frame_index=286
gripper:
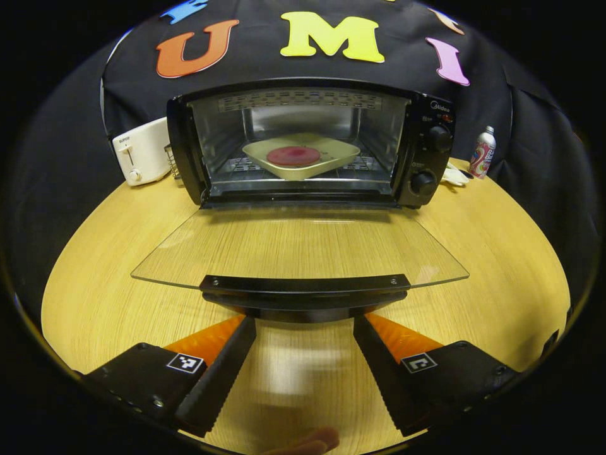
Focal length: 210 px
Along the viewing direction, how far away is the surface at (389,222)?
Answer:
About 25.1 centimeters.
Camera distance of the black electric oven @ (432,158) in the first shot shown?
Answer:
About 18.9 centimeters.
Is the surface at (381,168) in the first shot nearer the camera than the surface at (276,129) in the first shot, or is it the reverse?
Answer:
The surface at (381,168) in the first shot.
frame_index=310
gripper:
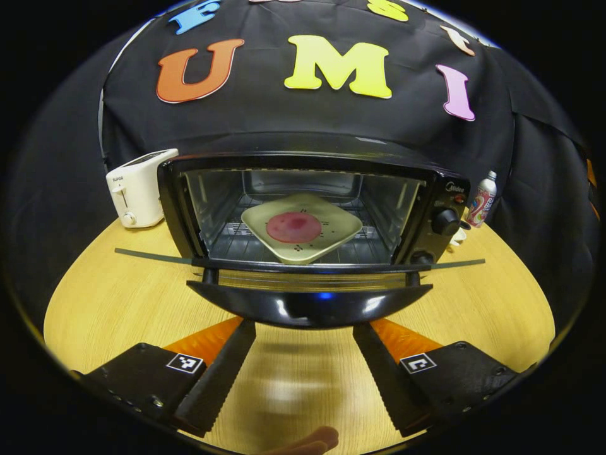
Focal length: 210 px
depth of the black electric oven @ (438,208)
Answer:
About 17.5 centimeters.
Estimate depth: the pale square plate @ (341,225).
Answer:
About 28.6 centimeters.
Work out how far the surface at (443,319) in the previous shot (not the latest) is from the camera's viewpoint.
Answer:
About 14.2 centimeters.
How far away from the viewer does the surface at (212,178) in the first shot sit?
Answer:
About 24.3 centimeters.
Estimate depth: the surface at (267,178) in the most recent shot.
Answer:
About 41.4 centimeters.
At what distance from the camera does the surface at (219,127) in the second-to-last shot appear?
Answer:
About 24.0 centimeters.
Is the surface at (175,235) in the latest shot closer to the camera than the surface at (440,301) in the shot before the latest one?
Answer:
No.
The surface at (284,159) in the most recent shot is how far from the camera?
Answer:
About 15.9 centimeters.
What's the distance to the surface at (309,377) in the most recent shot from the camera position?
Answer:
About 15.0 centimeters.
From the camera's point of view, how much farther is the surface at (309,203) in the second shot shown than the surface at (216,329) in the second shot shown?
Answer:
About 21.9 centimeters.
